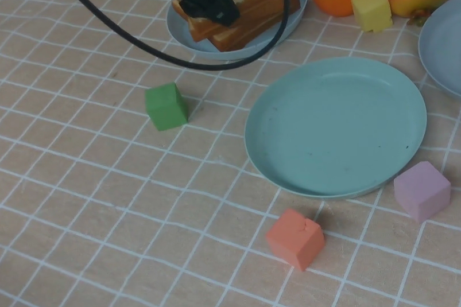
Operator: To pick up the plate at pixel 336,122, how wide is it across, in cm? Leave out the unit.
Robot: 18.6
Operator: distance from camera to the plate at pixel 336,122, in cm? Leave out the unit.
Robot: 55.0
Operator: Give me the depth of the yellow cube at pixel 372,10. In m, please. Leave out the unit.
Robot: 0.593
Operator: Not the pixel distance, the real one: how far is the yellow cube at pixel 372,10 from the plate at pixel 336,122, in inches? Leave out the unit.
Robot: 5.7
